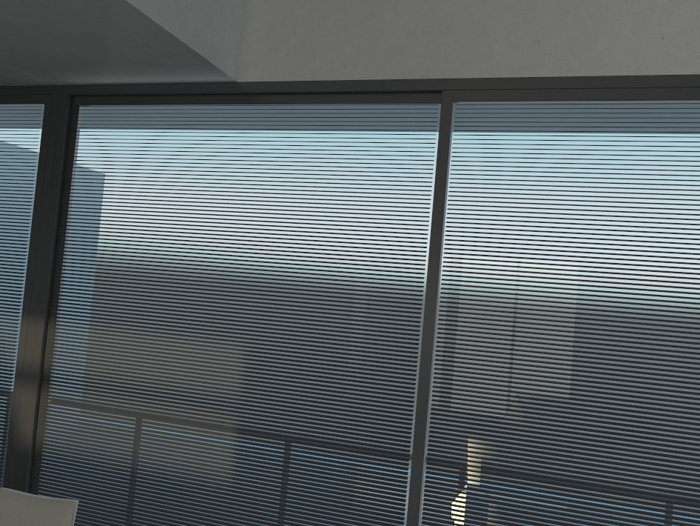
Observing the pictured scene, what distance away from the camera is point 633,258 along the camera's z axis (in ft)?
8.22

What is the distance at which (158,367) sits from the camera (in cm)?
311

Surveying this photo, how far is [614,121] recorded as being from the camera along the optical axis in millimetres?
2567

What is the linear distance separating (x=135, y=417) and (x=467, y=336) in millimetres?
1614

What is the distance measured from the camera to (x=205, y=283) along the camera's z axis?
10.1 feet

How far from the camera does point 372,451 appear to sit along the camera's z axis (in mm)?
2781

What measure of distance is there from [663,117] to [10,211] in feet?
10.2

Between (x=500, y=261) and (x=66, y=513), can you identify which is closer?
(x=66, y=513)

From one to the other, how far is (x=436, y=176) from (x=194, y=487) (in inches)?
69.6

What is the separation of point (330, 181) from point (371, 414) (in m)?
1.04

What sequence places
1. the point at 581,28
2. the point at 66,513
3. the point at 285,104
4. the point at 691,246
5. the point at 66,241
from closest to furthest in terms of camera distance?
the point at 66,513 → the point at 691,246 → the point at 581,28 → the point at 285,104 → the point at 66,241

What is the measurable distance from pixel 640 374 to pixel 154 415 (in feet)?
6.99

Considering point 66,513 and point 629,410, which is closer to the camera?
point 66,513

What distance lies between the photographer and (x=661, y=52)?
2534 millimetres

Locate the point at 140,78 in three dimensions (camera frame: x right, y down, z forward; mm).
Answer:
(-1005, -884, 3170)

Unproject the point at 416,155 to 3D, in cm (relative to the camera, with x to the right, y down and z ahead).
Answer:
(29, -46, 283)

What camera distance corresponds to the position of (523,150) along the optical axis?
2665 mm

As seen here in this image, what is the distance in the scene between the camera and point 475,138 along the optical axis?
8.95ft

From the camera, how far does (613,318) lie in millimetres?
2511

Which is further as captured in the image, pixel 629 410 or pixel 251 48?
pixel 251 48

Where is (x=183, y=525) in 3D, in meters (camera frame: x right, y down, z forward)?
(-0.77, 1.21, 3.02)

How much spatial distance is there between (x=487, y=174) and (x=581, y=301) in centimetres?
64

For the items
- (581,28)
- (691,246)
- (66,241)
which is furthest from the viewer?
(66,241)
